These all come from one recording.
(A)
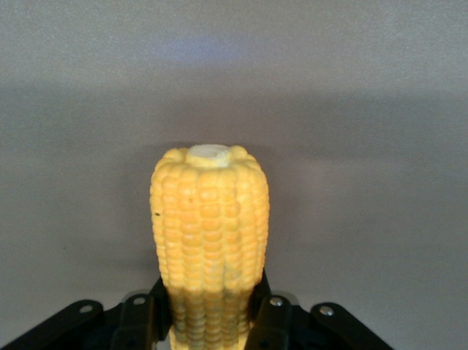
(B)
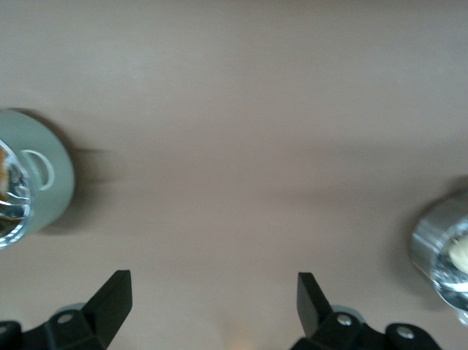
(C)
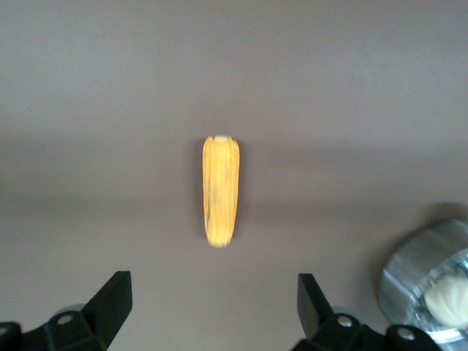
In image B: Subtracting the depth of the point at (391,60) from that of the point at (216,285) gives 0.152 meters.
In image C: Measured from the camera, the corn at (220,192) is 0.378 meters away.
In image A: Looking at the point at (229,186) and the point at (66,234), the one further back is the point at (66,234).
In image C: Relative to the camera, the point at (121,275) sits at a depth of 0.140 meters.
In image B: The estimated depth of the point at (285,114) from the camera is 0.539 meters.
